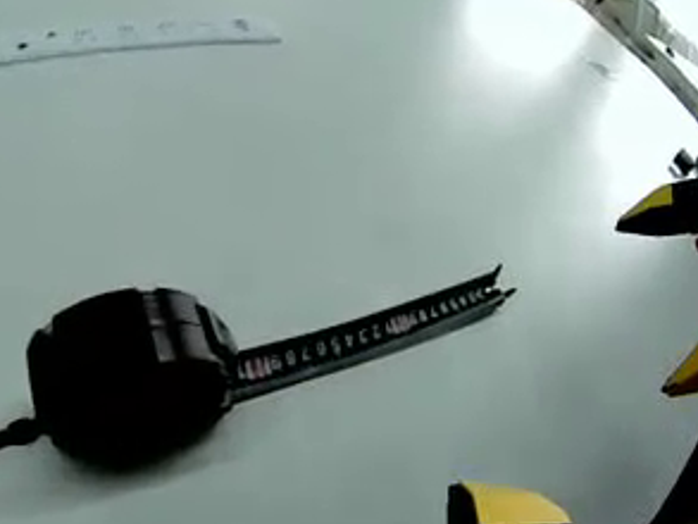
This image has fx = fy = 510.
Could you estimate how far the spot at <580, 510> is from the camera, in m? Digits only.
0.292
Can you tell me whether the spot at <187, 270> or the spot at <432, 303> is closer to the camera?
spot at <187, 270>
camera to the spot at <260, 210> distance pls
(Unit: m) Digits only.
0.328
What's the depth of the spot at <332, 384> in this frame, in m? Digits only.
0.274
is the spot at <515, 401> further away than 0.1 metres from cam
Yes.
